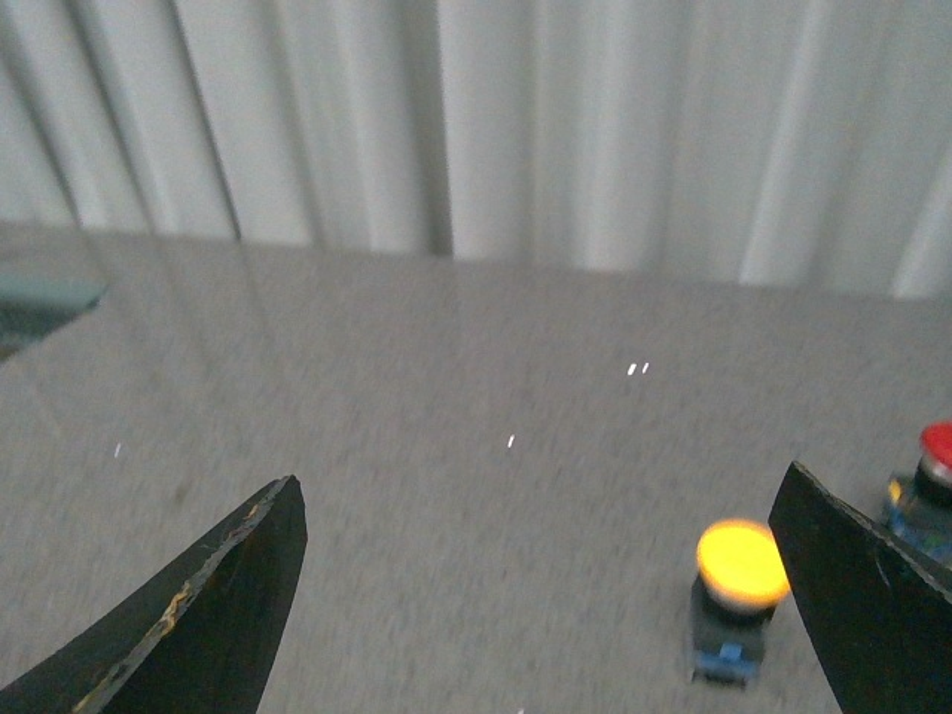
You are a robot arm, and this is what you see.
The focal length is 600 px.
The along-axis distance from the fingertips to the red cap at (937, 448) works out to 5.5 inches.
The side of the gripper that the red cap at (937, 448) is on is the right.
